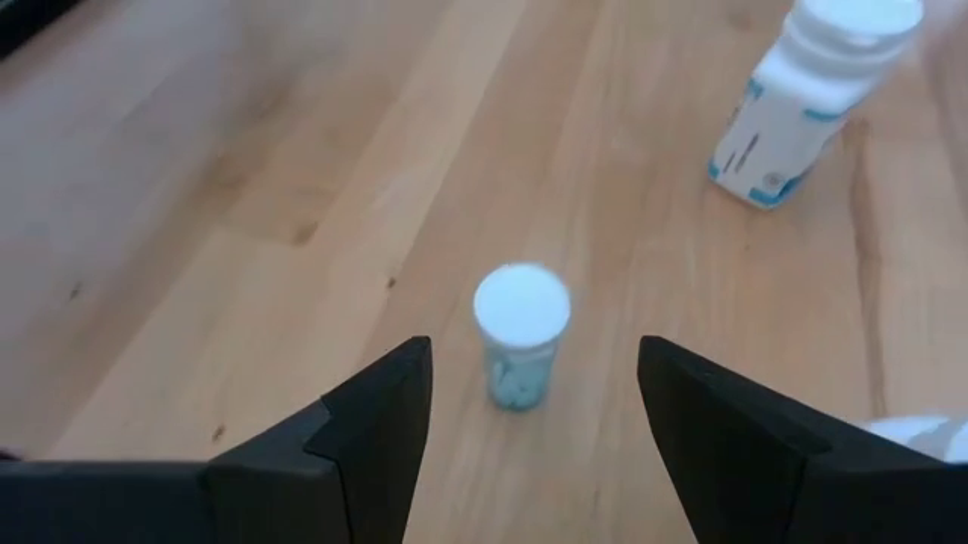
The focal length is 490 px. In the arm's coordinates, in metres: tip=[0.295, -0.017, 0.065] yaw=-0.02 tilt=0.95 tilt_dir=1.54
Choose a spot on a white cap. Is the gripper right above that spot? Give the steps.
White cap: pixel (522, 302)
Going straight down, the gripper lands at: (514, 450)
Error right in the picture ≈ 0.000 m
Error up in the picture ≈ 0.024 m
Picture right, in the arm's axes = (cos(yaw), sin(yaw)) = (cos(-0.02), sin(-0.02)) = (1.000, -0.020)
Picture up, in the arm's axes = (-sin(yaw), cos(yaw)) = (0.020, 1.000)
Move = error right × picture right + error up × picture up = 0.000 × (1.000, -0.020) + 0.024 × (0.020, 1.000) = (0.000, 0.024) m
Target = tip + move = (0.295, -0.017) + (0.000, 0.024) = (0.295, 0.007) m
Length of the move = √(0.000² + 0.024²) = 0.024 m
Lined up (within 0.02 m)? 0.024 ≥ 0.02, so no
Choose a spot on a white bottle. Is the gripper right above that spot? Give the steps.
White bottle: pixel (828, 61)
Going straight down, the gripper lands at: (514, 450)
Error right in the picture ≈ 0.108 m
Error up in the picture ≈ 0.112 m
Picture right, in the arm's axes = (cos(yaw), sin(yaw)) = (cos(-0.02), sin(-0.02)) = (1.000, -0.020)
Picture up, in the arm's axes = (-sin(yaw), cos(yaw)) = (0.020, 1.000)
Move = error right × picture right + error up × picture up = 0.108 × (1.000, -0.020) + 0.112 × (0.020, 1.000) = (0.110, 0.110) m
Target = tip + move = (0.295, -0.017) + (0.110, 0.110) = (0.405, 0.093) m
Length of the move = √(0.110² + 0.110²) = 0.156 m
Lined up (within 0.02 m)? 0.156 ≥ 0.02, so no
